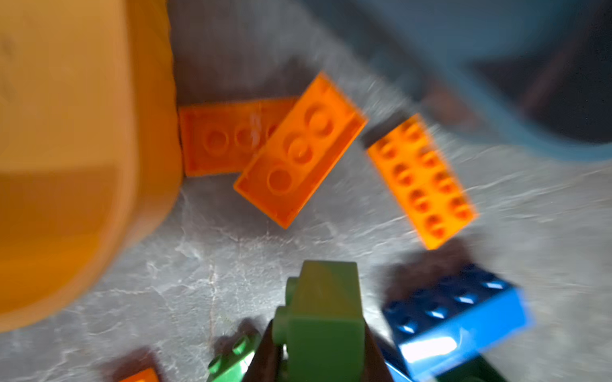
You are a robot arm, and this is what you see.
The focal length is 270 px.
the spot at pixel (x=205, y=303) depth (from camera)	16 centimeters
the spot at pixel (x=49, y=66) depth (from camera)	14 centimeters
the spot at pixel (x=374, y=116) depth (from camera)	15 centimeters
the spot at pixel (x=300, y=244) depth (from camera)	16 centimeters
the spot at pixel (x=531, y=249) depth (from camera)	16 centimeters
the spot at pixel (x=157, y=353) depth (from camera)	16 centimeters
